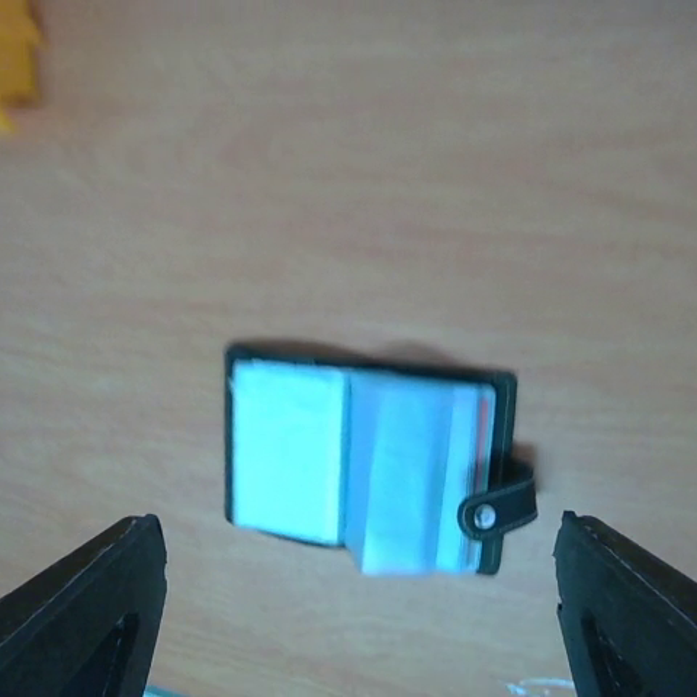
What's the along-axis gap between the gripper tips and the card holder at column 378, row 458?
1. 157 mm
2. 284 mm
1.
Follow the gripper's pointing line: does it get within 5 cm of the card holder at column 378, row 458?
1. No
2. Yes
1.
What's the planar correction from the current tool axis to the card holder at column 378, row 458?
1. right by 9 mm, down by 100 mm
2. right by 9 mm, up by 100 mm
1.
